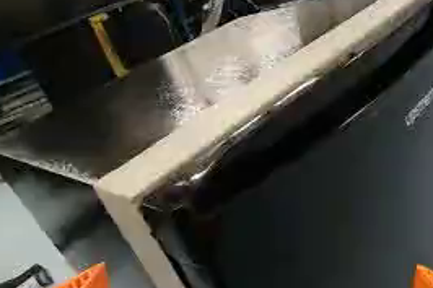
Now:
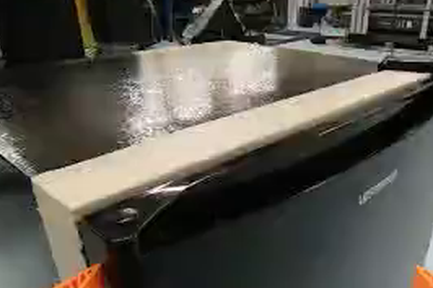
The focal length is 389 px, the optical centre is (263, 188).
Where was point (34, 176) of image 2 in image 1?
[96, 182]
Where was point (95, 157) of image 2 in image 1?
[143, 150]
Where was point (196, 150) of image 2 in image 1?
[231, 113]
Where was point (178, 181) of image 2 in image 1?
[220, 143]
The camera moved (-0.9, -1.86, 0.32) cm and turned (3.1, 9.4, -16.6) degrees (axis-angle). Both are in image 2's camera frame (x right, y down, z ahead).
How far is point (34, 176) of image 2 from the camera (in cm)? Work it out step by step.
Match in image 1: (96, 182)
Lens distortion: small
Corrected for the turn = (96, 182) rotated by (-3.1, -9.4, 16.6) degrees = (22, 142)
Disparity in y = 142 − 176 = -34 px
Pixels from centre = 142 − 188 = -46 px
Depth = (focal length × move down − pixels from centre × move ahead) ÷ disparity = (389 × (-1.86) − (-46) × 0.32) ÷ (-34) = (-723.54 − (-14.72)) ÷ (-34) = -708.82 ÷ (-34) = 20.8 cm
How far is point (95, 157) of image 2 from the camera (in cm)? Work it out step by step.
Match in image 1: (143, 150)
Lens distortion: small
Corrected for the turn = (143, 150) rotated by (-3.1, -9.4, 16.6) degrees = (85, 125)
Disparity in y = 125 − 157 = -32 px
Pixels from centre = 125 − 188 = -63 px
Depth = (focal length × move down − pixels from centre × move ahead) ÷ disparity = (389 × (-1.86) − (-63) × 0.32) ÷ (-32) = (-723.54 − (-20.16)) ÷ (-32) = -703.38 ÷ (-32) = 22.0 cm
